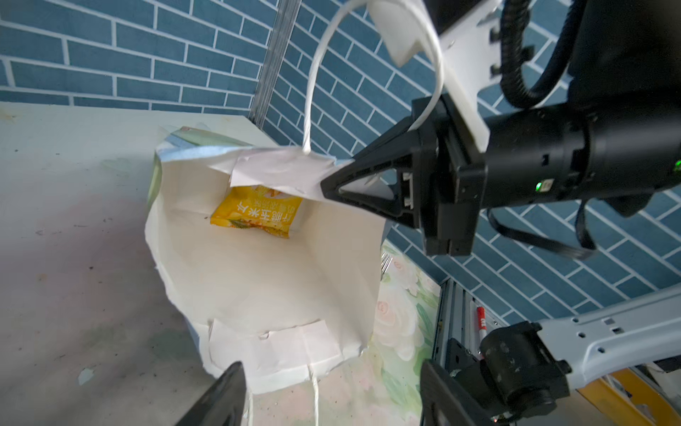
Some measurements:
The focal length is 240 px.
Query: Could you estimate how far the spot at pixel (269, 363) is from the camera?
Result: 19.5cm.
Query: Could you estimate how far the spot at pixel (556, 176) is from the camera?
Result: 13.7cm.
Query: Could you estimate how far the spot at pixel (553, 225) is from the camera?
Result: 51.0cm.
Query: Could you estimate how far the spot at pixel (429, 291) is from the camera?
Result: 56.4cm.
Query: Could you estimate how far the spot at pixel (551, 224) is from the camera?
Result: 51.0cm.
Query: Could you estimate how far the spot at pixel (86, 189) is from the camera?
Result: 31.0cm.
